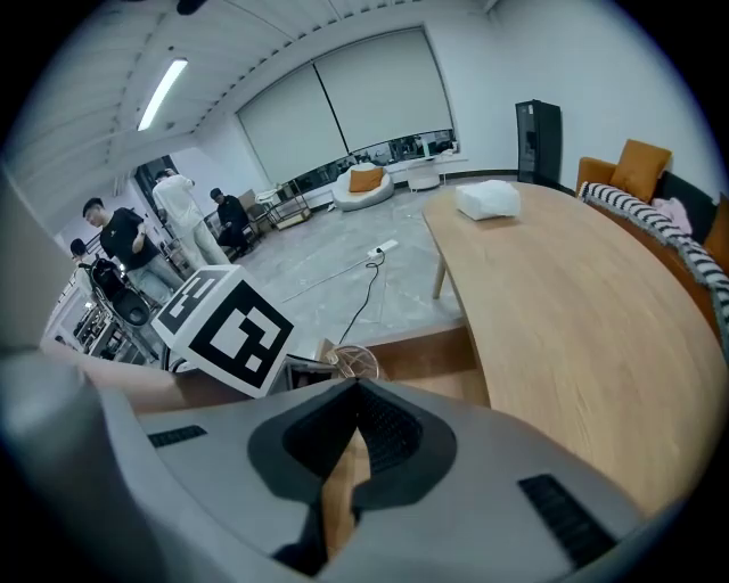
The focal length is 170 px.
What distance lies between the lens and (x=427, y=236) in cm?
116.9

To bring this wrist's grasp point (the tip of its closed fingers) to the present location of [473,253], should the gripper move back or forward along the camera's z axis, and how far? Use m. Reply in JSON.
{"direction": "forward", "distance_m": 0.123}

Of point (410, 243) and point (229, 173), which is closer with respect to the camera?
point (410, 243)

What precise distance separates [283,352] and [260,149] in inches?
161.05

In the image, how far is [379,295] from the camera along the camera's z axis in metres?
0.89

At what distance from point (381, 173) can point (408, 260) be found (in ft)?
6.19

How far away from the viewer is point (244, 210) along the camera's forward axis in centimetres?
253.9

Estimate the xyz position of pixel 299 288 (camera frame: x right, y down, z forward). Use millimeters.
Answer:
(-448, -54, 1220)

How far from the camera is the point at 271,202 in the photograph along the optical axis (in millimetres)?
2641

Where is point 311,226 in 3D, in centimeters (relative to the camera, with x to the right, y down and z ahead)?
(-72.2, -104.2, 240.3)

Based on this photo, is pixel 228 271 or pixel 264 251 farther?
pixel 264 251

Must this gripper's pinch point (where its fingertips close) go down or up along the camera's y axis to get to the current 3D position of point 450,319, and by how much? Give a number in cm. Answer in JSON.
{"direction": "down", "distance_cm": 4.3}

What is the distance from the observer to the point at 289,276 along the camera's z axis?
56.11 inches

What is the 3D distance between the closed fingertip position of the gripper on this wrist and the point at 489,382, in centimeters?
11.6

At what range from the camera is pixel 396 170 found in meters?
2.33

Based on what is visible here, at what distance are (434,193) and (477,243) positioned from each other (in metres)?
2.17

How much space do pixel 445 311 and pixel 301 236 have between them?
6.876 ft

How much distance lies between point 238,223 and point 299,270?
6.750 feet

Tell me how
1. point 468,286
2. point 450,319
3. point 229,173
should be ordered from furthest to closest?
point 229,173 → point 450,319 → point 468,286

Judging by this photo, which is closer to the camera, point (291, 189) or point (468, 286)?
point (468, 286)

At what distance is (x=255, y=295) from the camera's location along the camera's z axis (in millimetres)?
104

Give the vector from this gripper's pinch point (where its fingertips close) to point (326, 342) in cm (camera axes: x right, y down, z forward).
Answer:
(-5.6, 3.4, 20.7)

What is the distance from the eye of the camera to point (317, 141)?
2.29m

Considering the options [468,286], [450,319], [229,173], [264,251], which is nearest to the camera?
[468,286]

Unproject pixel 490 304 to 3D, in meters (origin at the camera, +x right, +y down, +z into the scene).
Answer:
(0.143, 0.009, 0.163)

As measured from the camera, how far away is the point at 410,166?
1994 mm

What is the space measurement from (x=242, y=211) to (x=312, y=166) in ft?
4.86
